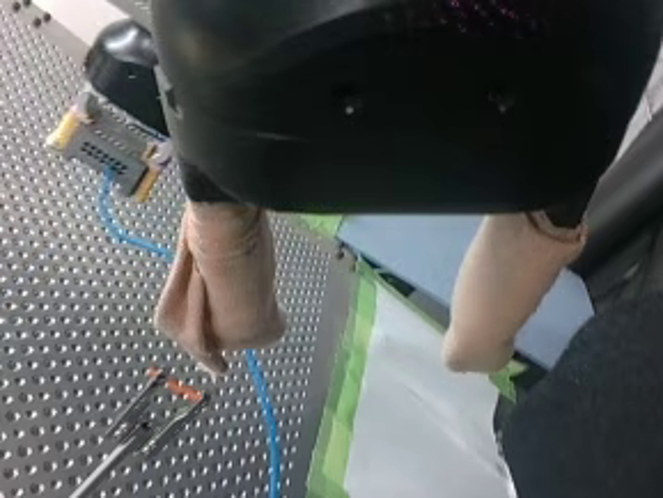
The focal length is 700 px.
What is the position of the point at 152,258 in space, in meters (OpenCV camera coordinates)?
(-0.189, 0.010, 0.735)

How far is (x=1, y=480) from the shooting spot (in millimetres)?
459

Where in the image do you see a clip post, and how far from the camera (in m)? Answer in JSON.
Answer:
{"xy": [138, 414], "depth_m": 0.397}

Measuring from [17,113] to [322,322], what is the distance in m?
0.419

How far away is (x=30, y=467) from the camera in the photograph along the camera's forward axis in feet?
1.579

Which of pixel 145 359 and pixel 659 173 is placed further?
pixel 659 173

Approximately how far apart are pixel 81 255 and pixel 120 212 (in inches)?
3.88

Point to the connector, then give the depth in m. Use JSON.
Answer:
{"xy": [108, 152], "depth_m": 0.392}

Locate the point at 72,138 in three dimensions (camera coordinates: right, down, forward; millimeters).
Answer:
(-143, -60, 387)

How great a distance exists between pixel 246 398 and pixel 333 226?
1.437 ft

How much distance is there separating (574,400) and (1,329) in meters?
0.707

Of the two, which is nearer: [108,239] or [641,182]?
[108,239]

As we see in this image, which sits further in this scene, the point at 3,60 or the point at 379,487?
the point at 3,60

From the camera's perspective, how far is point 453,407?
3.095 feet

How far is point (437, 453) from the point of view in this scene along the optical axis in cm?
83.9

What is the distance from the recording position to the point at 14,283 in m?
0.589

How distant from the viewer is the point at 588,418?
89.6 centimetres

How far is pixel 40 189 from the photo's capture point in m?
0.694

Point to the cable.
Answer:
(271, 428)

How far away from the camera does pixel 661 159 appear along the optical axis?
1.355 m
